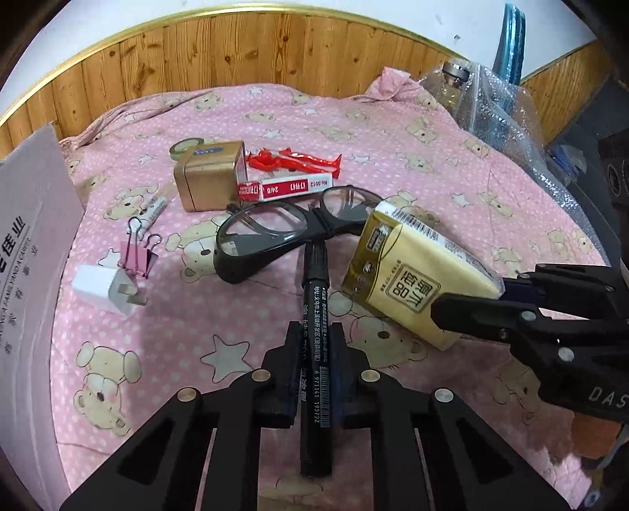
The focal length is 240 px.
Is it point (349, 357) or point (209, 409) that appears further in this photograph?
point (349, 357)

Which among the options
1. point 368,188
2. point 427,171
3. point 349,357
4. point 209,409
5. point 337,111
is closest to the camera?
point 209,409

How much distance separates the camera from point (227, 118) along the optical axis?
12.46 inches

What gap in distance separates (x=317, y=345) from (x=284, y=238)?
0.075 meters

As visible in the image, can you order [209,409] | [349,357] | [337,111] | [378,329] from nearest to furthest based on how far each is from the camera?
[209,409] < [349,357] < [378,329] < [337,111]

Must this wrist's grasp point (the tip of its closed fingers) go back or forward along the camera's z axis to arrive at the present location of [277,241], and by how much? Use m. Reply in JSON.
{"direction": "forward", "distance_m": 0.023}

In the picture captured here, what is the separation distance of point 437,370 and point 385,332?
0.042 meters

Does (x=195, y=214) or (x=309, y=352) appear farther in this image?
(x=195, y=214)

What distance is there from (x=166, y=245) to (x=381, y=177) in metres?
0.225

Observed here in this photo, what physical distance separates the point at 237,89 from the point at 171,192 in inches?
11.25

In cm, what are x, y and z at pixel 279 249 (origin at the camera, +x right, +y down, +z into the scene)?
(-2.1, -1.1, 14.8)

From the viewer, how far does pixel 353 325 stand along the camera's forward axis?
0.457 feet

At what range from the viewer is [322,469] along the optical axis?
0.253 ft

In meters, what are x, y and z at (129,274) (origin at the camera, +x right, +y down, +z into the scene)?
(-0.137, 0.006, 0.141)

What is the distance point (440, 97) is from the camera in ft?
1.392

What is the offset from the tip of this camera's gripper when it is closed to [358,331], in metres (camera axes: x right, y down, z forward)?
(0.026, 0.004, 0.006)

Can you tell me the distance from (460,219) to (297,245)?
18.3cm

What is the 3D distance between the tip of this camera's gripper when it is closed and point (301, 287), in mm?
31

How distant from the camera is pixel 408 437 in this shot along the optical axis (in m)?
0.050

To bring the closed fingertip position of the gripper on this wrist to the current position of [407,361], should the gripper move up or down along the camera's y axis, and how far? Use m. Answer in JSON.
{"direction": "down", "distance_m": 0.020}

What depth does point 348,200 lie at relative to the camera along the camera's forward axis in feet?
0.654

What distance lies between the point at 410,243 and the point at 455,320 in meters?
0.044

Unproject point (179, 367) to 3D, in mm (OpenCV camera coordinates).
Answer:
(-75, 56, 110)

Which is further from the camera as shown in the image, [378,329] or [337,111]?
[337,111]

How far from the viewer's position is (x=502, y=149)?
0.432 metres

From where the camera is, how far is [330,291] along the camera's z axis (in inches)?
6.00

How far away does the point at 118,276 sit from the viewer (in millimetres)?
112
